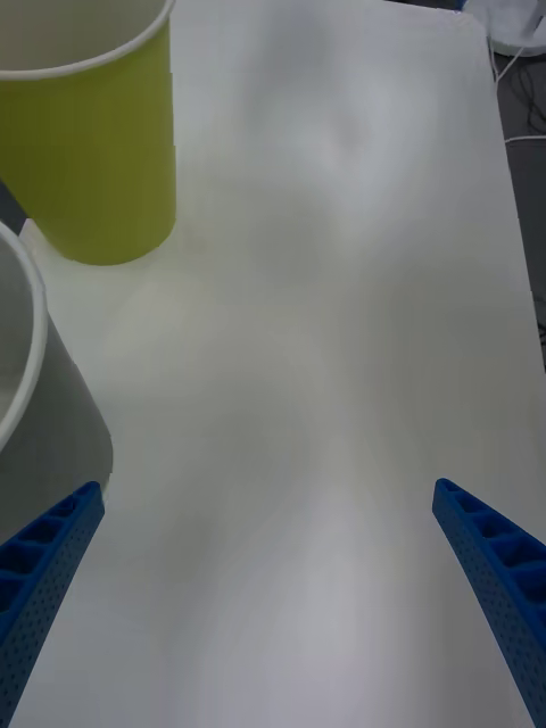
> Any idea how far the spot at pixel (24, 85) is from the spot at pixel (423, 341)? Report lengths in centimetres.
41.7 centimetres.
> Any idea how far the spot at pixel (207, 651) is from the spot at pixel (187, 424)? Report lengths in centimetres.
19.1 centimetres.
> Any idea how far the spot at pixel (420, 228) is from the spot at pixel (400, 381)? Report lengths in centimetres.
21.9 centimetres.
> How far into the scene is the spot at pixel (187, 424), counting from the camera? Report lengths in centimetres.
43.3 centimetres.
